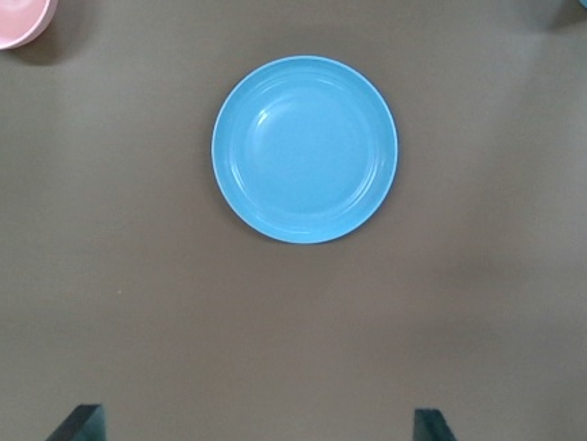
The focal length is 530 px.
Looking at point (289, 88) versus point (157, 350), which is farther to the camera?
point (157, 350)

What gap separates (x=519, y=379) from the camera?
0.62 meters

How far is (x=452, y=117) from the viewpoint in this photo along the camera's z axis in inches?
22.80

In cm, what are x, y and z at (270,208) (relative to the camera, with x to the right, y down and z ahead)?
(-2.6, -1.3, 58.8)

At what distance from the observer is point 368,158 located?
1.896ft

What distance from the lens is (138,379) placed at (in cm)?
62.9

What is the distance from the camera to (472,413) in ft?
2.06

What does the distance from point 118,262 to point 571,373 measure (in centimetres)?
55.3

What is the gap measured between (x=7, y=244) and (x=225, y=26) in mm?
353

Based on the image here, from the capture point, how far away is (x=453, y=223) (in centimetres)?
59.6

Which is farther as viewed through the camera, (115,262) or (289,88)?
(115,262)

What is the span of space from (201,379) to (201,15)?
41.5cm

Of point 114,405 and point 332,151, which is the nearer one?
point 332,151

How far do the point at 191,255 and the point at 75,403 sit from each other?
23.8 centimetres

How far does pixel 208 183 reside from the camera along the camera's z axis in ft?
1.95

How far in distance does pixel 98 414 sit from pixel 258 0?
20.08 inches

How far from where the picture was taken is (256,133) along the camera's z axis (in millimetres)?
578

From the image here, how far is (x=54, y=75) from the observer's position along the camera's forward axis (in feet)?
1.90

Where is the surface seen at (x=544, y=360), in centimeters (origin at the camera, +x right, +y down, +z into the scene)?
(30.0, 16.7, 61.7)

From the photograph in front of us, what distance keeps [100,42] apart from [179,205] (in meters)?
0.20

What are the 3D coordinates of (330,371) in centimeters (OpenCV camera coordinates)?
(4.4, 18.0, 62.3)
